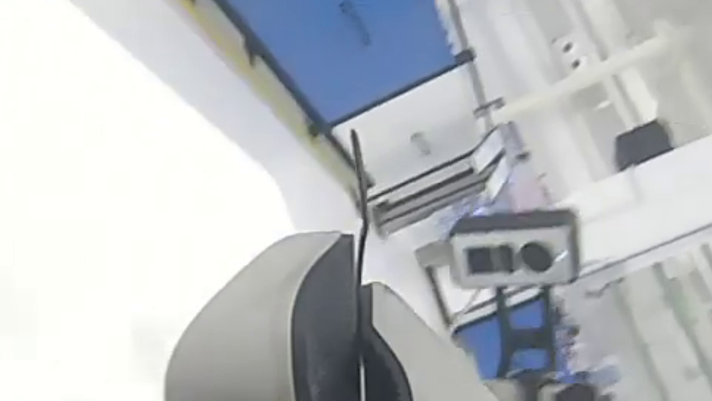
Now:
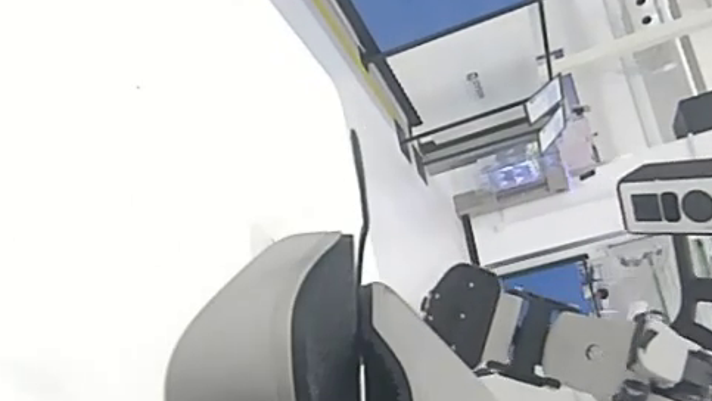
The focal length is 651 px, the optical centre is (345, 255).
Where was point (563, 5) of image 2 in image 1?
[497, 58]
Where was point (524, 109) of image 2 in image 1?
[470, 161]
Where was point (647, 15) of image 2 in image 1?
[576, 60]
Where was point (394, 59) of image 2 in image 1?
[340, 129]
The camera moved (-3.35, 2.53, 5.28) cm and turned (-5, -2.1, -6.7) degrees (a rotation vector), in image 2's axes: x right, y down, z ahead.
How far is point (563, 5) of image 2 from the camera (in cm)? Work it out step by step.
Same point in image 1: (497, 58)
Lens distortion: small
With the camera's turn undone = (497, 58) rotated by (5, 2.1, 6.7) degrees = (554, 13)
Parallax in x = 554 - 563 = -9 px, too small to triangulate
Depth ≈ 408.9 cm
